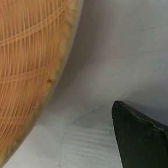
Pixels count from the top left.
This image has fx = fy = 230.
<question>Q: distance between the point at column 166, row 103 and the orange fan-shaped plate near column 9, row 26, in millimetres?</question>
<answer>Approx. 153 millimetres</answer>
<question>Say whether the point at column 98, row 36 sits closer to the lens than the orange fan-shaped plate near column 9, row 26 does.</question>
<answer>Yes</answer>
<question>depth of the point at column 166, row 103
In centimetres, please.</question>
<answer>Approx. 13.6 centimetres</answer>
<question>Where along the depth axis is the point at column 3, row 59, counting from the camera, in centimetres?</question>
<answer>Approx. 21.4 centimetres</answer>
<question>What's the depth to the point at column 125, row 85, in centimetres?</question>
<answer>Approx. 15.1 centimetres</answer>
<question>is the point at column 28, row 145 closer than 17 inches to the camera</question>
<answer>Yes</answer>
